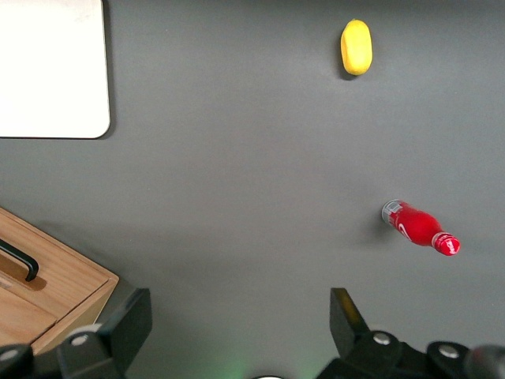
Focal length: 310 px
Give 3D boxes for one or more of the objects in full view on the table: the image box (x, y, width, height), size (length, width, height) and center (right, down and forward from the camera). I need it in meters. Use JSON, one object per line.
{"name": "red soda bottle", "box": [382, 200, 78, 56], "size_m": [0.041, 0.039, 0.185], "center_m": [0.256, 0.053, 0.487]}

